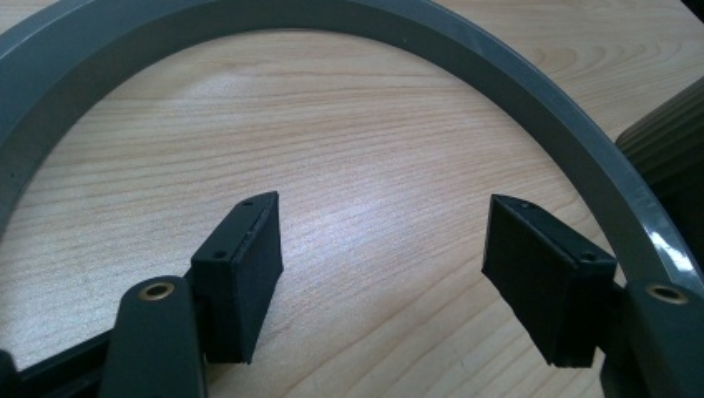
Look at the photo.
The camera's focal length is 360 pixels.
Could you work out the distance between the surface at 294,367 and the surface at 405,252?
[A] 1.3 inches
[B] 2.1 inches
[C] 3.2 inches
B
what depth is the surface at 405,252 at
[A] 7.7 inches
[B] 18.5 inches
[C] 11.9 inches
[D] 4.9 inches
D
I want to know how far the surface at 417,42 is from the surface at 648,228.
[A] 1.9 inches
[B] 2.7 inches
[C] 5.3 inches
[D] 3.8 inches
C
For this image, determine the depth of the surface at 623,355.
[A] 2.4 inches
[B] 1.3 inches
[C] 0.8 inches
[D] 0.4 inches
A
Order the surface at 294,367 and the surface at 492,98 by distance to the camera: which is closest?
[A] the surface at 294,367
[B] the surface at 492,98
A
